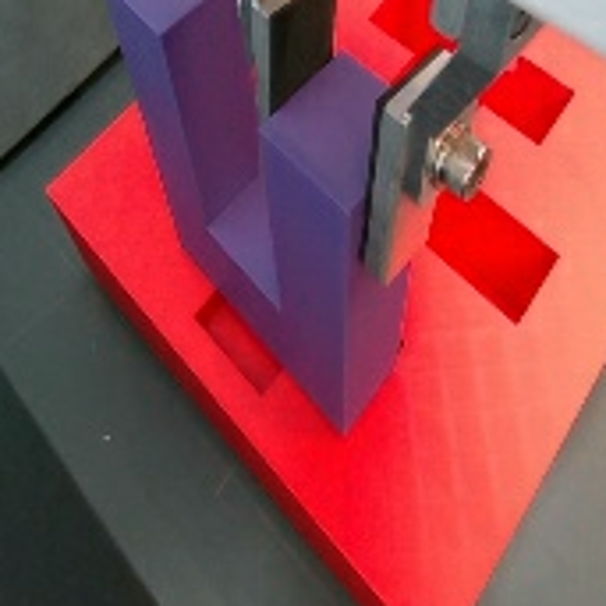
**Guess how far the point at <26, 352> is from the lens.
A) 11.6 in B) 37.5 in C) 67.4 in D) 20.9 in**
A)

**Guess how far the point at <310, 586> is from the lens.
A) 14.2 in B) 9.5 in**
B)

**Guess how far the point at <217, 292> is from the lens.
A) 9.5 in B) 4.6 in**
A)

**Guess how far the point at <494, 437> is from the lens.
A) 11.6 in B) 8.2 in**
B)

**Guess how far the point at <86, 8> is from the lens.
A) 14.2 in B) 8.6 in**
A)

**Guess how far the point at <253, 466> is from the lens.
A) 9.5 in B) 18.4 in**
A)

**Where along the depth axis is the point at <494, 327>, counting from the camera?
A) 8.8 in B) 4.8 in**
A)

